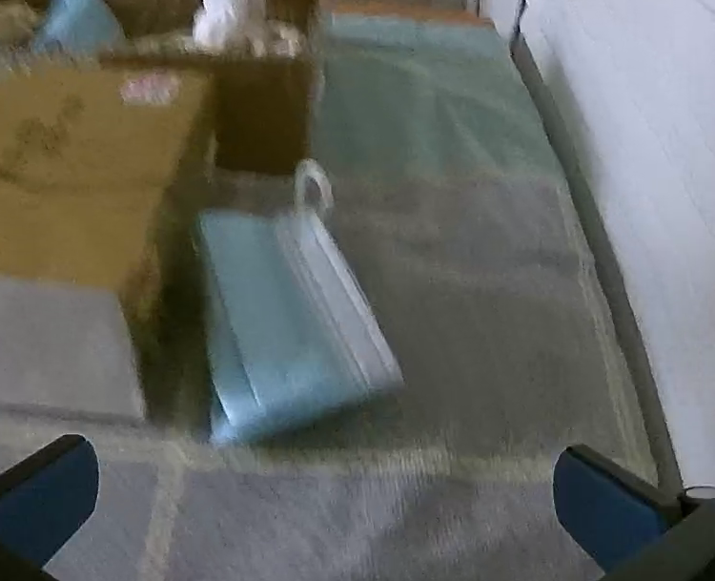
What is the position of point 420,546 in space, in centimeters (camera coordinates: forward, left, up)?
(19.3, -1.8, -7.3)

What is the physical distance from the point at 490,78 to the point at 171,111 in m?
0.229

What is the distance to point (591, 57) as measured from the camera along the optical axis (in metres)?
0.355

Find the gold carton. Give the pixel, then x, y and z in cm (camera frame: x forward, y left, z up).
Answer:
(48, 192), at (20.6, 9.6, 3.1)

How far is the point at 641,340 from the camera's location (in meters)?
0.274

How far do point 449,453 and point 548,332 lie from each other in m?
0.068

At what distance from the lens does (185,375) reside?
0.763ft

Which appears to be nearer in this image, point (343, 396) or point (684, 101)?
point (343, 396)

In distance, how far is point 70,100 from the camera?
24.7 cm

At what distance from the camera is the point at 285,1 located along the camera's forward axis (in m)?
0.387

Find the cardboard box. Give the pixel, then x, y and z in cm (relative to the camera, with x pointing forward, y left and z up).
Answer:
(257, 106), at (29.4, 4.2, 7.8)

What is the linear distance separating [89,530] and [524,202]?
0.226 metres

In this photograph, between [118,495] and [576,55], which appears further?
[576,55]

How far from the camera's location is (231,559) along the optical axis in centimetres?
18.8

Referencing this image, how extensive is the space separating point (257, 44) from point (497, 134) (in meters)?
0.131

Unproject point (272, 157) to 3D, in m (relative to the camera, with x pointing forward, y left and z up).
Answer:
(0.314, 0.038, 0.059)

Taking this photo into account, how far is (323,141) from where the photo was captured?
340 mm

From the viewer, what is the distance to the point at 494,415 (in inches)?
9.00

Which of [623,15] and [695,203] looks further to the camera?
[623,15]
